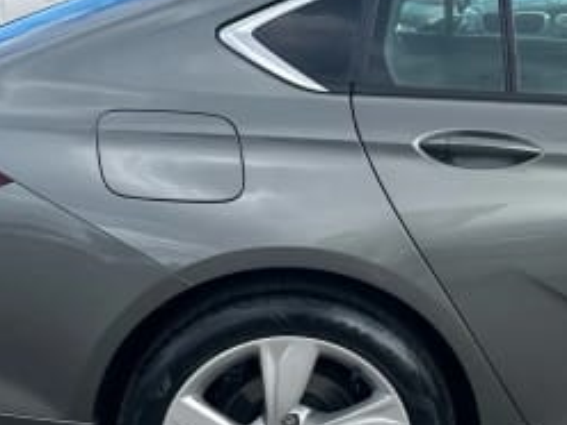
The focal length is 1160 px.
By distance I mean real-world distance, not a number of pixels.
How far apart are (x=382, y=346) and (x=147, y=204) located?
56 cm

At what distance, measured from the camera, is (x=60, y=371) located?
2.52 metres

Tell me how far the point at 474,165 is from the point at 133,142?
0.71 m

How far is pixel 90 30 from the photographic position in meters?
2.64

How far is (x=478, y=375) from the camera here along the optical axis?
2.46 m

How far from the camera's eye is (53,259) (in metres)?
2.47

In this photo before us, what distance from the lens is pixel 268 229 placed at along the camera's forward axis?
2394mm

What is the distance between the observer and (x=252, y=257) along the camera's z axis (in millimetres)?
2400

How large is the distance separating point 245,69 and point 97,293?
561 mm

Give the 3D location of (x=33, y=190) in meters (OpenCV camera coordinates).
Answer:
(-0.51, -0.04, 2.48)

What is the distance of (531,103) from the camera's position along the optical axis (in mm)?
2455

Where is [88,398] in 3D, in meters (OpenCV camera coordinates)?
(-0.41, 0.40, 2.54)

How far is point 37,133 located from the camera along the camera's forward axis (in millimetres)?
2522

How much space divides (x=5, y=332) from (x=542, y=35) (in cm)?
131

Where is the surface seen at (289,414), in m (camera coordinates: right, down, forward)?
(0.01, 0.43, 2.50)

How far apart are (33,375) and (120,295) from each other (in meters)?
0.27

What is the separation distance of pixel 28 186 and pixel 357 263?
27.3 inches

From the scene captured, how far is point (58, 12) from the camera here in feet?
9.65
